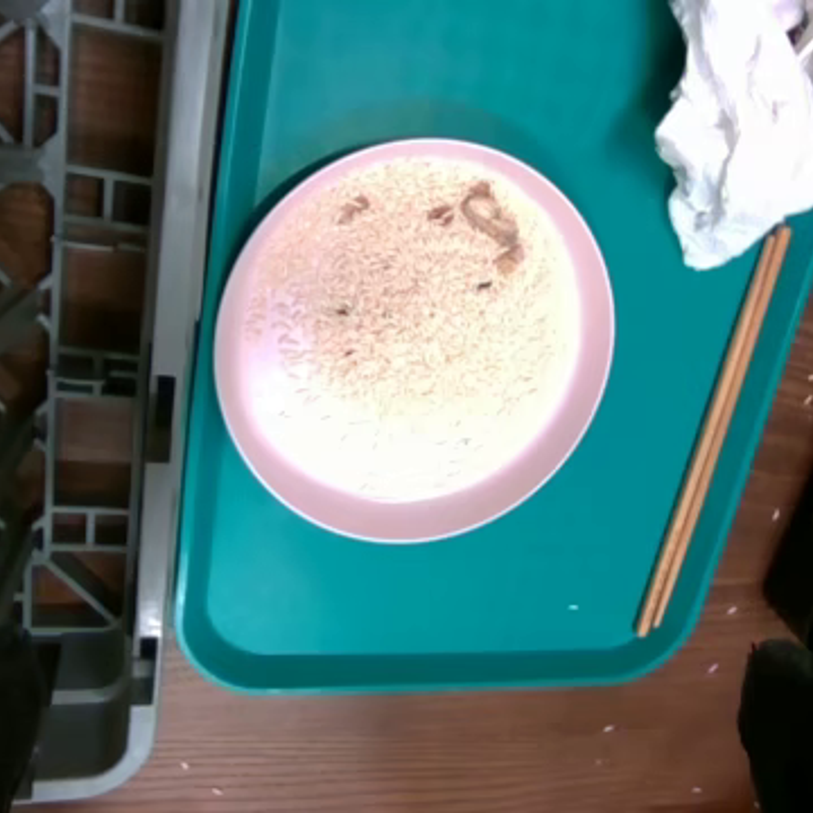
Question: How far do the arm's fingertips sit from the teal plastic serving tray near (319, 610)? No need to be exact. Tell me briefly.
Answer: About 12 inches.

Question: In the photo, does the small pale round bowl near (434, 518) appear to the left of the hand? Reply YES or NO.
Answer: NO

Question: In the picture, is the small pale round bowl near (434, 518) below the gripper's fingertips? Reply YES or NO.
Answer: NO.

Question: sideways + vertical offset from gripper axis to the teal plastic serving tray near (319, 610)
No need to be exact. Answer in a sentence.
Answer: Shift 2 inches left and 8 inches down.

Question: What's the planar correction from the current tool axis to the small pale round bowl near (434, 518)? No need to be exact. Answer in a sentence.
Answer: You'd move 1 inch right and 6 inches down.

